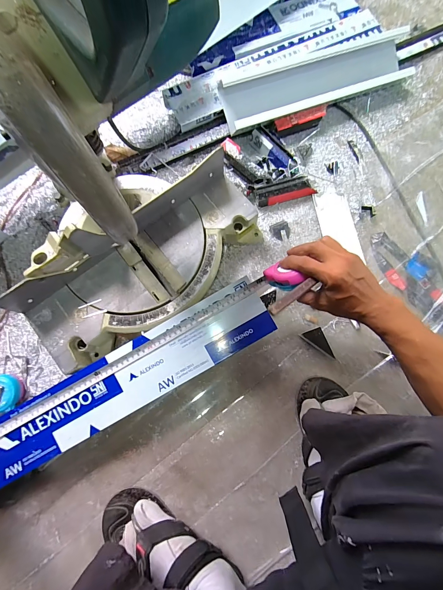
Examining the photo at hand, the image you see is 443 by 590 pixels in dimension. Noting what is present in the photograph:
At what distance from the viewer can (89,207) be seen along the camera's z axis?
223 mm

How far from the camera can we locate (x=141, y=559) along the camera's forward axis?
44.6 cm

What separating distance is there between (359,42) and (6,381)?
1058mm

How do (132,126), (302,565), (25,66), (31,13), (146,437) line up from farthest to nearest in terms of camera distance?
(132,126) → (146,437) → (302,565) → (31,13) → (25,66)

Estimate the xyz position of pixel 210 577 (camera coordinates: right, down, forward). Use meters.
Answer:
(-0.016, 0.419, 0.417)

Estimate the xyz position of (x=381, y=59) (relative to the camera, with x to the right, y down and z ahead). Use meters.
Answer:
(0.388, -0.573, 0.683)

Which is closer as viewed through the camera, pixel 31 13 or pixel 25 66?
pixel 25 66

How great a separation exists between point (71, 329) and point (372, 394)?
573 mm

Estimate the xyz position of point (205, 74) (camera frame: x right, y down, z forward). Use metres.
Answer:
(-0.037, -0.505, 0.644)

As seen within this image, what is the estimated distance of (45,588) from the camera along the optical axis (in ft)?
1.498

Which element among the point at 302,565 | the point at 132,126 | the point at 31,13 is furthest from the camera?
the point at 132,126

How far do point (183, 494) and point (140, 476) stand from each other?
8.3 cm

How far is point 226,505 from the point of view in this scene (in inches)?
19.69

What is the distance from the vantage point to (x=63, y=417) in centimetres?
45.8

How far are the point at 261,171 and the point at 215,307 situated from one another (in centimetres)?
33.2

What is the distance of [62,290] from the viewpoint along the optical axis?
50.4 cm

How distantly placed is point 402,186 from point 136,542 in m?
0.862

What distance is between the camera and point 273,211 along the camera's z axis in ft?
2.044

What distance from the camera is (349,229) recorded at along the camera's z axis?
61.0 cm

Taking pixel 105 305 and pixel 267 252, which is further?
pixel 267 252

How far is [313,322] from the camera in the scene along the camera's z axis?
1.871 ft

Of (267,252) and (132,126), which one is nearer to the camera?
(267,252)

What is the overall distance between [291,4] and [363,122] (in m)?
0.338
